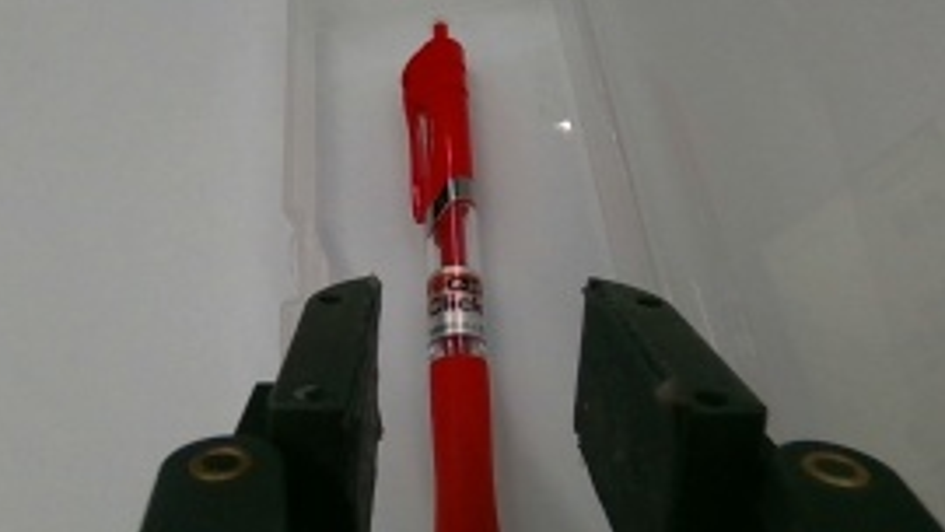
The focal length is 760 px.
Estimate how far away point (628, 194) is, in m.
0.176
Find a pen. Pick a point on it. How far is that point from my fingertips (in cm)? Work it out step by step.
Where the fingertips would meet: at (464, 327), depth ≈ 11.2 cm
Pen: at (435, 78), depth ≈ 18.5 cm
Forward = object depth - fingertip depth = 18.5 - 11.2 = 7.3 cm
Right of the fingertips ≈ -0.1 cm
Down from the fingertips ≈ -5.6 cm
Distance = √(forward² + right² + down²) = √(7.3² + (-0.1)² + (-5.6)²) = 9.2 cm
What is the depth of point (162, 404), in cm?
16.5
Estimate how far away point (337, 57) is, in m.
0.209
